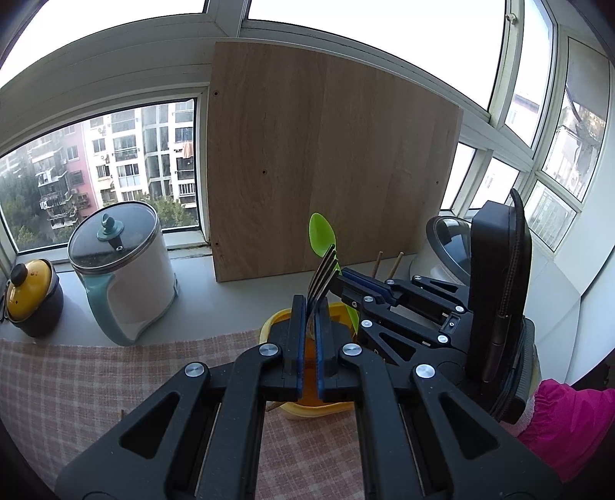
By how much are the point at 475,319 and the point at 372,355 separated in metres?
0.05

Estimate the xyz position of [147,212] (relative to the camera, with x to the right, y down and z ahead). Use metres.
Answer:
(-0.258, -0.049, 0.313)

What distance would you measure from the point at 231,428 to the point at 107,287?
0.28 m

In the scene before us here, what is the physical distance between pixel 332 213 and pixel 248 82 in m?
0.27

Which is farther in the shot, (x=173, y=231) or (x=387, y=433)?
(x=173, y=231)

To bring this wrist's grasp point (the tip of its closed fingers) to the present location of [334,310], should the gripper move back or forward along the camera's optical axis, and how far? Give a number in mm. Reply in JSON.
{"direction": "forward", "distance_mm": 137}

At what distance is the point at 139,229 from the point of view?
28.1cm

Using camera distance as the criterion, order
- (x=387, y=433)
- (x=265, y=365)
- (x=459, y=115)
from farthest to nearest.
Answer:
(x=459, y=115) > (x=265, y=365) > (x=387, y=433)

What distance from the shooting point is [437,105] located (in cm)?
39.5

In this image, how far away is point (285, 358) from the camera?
7.7 centimetres

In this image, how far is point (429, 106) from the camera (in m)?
0.39

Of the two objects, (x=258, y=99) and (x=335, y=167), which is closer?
(x=258, y=99)

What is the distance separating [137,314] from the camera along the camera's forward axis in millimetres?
278

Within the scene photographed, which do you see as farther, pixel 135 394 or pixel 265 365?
pixel 135 394

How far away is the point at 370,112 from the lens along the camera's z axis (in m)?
0.36

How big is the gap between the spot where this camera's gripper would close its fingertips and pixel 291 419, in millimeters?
242

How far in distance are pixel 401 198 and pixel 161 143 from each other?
20.15 inches

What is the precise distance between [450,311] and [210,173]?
0.34 meters

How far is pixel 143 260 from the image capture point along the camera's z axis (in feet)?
0.87

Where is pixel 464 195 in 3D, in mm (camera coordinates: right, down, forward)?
(622, -189, 785)

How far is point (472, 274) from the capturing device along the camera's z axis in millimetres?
80

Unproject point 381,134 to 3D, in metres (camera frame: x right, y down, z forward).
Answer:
(0.134, -0.199, 0.391)

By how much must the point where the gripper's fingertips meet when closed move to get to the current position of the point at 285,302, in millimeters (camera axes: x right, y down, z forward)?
(-42, 74, 292)

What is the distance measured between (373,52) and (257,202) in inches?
15.72

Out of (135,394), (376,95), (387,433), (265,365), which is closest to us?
(387,433)

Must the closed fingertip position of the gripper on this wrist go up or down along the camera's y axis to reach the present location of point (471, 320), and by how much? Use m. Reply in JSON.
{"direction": "down", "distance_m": 0.019}

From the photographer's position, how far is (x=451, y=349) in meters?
0.11
